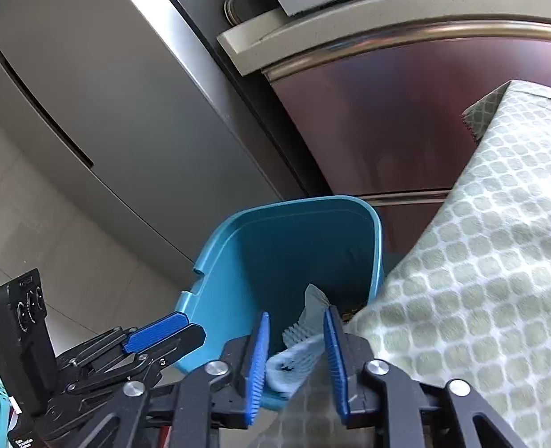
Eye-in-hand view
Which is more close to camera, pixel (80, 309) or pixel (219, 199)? pixel (219, 199)
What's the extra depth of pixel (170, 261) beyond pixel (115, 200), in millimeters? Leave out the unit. 294
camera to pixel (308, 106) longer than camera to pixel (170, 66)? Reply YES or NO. YES.
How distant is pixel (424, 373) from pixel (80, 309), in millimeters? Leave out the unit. 1313
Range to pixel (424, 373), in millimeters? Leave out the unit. 81
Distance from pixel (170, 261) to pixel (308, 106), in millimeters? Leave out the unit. 865
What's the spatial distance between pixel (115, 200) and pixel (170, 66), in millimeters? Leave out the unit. 575
